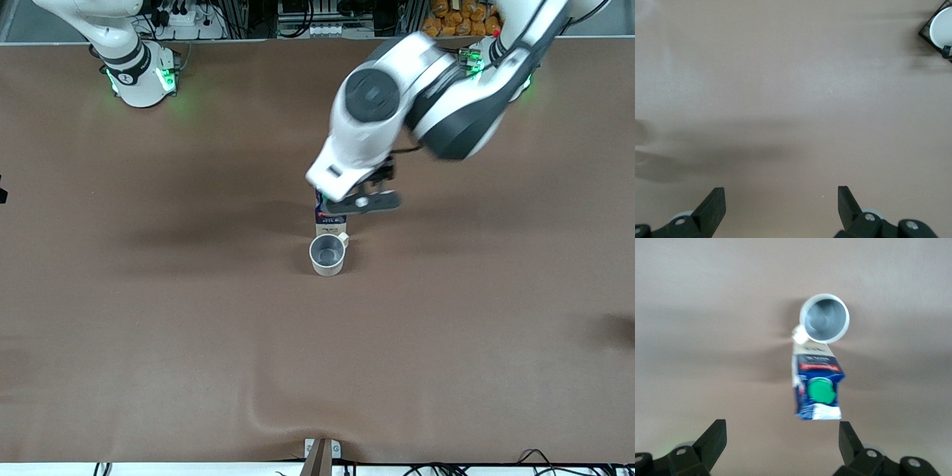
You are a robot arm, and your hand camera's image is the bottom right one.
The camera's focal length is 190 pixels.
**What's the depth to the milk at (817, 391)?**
Its depth is about 26.4 cm.

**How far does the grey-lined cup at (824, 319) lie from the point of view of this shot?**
The grey-lined cup at (824, 319) sits about 42.3 cm away.

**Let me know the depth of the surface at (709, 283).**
Approximately 40.4 cm.

